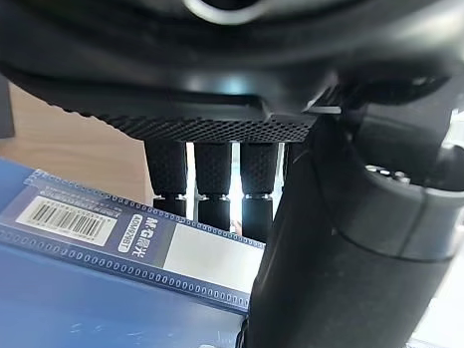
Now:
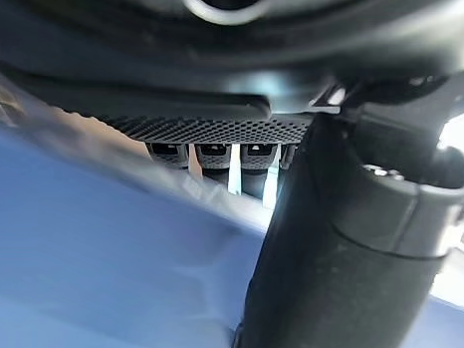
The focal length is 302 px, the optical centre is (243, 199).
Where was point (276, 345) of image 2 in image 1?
on the gripper
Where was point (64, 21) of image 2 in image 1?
on the gripper
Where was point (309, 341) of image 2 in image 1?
on the gripper
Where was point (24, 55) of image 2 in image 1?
on the gripper
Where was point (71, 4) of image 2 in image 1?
on the gripper
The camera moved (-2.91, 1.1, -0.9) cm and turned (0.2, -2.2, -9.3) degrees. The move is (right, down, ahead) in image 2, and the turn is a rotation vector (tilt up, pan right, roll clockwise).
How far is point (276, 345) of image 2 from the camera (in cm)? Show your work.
Match in image 1: it moves with the camera, so can't triangulate
Estimated depth ≈ 7.3 cm
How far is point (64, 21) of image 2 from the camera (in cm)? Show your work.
Match in image 1: it moves with the camera, so can't triangulate
Estimated depth ≈ 4.8 cm
